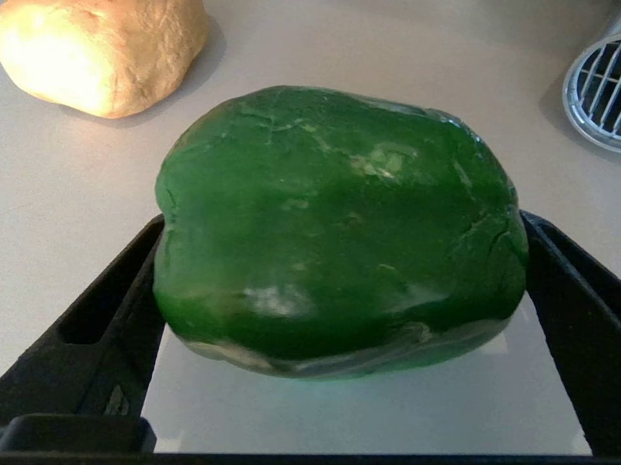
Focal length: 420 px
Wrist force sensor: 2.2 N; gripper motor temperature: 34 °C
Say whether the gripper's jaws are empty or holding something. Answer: holding something
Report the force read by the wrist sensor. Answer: 2.2 N
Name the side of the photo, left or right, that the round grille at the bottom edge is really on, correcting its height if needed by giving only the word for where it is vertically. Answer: top
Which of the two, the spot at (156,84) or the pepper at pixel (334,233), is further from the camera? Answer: the spot at (156,84)
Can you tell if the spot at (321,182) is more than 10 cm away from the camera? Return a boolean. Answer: false
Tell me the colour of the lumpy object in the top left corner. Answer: tan or yellowish beige
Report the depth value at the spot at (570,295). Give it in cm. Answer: 9 cm
